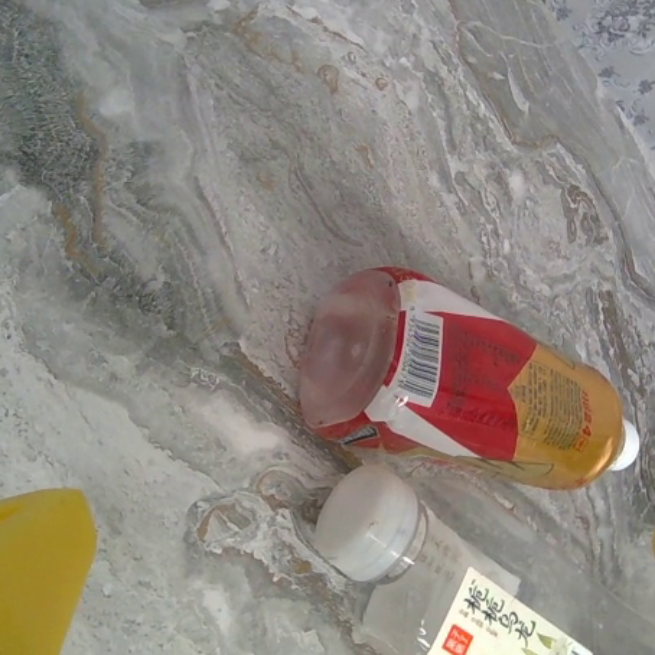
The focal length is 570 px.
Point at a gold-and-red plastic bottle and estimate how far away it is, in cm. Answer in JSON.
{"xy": [413, 372], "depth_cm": 19.2}
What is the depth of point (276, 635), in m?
0.214
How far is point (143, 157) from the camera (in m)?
0.222
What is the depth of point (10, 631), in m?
0.075
